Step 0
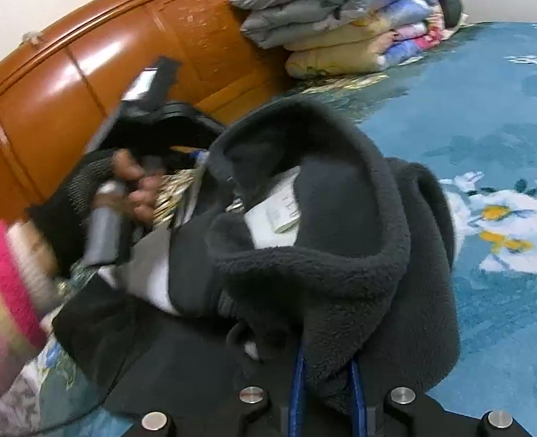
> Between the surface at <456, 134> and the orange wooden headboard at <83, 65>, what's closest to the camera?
the surface at <456, 134>
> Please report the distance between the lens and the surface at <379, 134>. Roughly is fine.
roughly 44cm
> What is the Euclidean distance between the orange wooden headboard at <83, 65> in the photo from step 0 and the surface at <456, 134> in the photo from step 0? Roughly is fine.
roughly 89cm
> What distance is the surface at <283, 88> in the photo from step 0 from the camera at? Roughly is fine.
roughly 104cm
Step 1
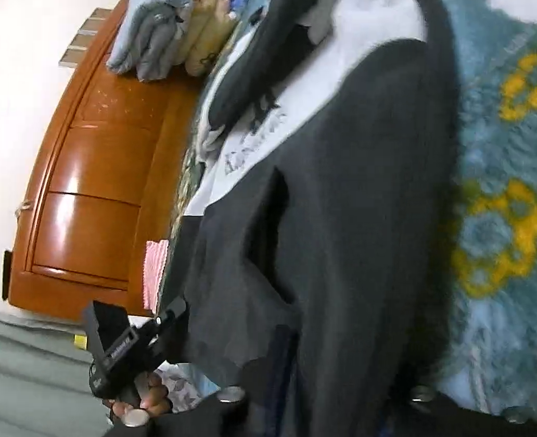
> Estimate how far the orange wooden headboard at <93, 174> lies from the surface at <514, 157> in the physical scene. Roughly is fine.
roughly 120cm
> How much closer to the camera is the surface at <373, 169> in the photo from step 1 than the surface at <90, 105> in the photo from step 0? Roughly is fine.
63cm
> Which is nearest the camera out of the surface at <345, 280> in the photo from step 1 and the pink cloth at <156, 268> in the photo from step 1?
the surface at <345, 280> in the photo from step 1
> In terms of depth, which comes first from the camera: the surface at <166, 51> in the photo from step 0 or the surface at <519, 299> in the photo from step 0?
the surface at <519, 299> in the photo from step 0
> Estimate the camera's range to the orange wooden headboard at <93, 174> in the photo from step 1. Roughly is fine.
roughly 103cm
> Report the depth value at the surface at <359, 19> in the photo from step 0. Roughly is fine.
roughly 68cm
